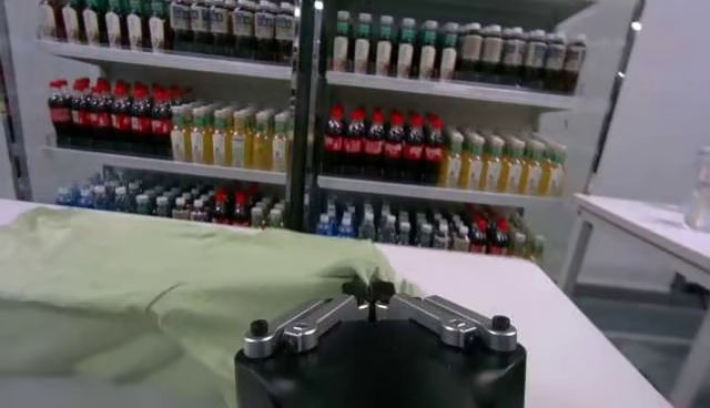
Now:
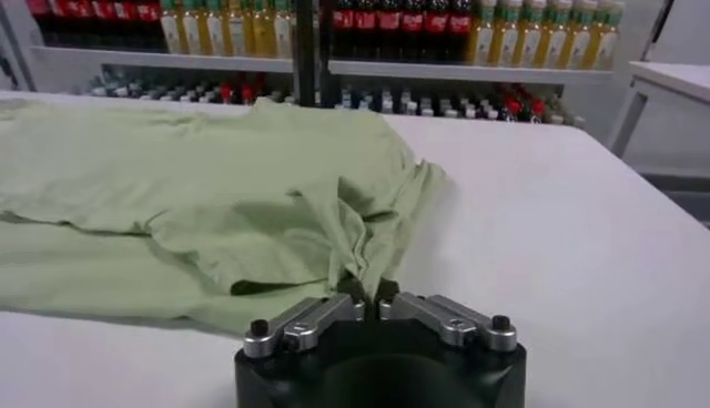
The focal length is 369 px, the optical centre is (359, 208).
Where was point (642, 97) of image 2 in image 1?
[589, 224]
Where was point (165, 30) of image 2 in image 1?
[173, 141]
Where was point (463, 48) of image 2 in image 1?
[436, 173]
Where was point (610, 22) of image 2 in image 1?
[557, 160]
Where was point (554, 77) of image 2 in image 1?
[514, 201]
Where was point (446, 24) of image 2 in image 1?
[422, 153]
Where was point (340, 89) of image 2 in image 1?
[326, 199]
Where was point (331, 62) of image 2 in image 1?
[320, 177]
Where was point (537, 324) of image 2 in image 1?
out of view
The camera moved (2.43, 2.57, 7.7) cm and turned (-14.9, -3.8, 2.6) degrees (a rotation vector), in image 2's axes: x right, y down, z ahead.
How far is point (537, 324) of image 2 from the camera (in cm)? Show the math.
In image 1: out of view, so can't triangulate
Depth ≈ 21.5 cm
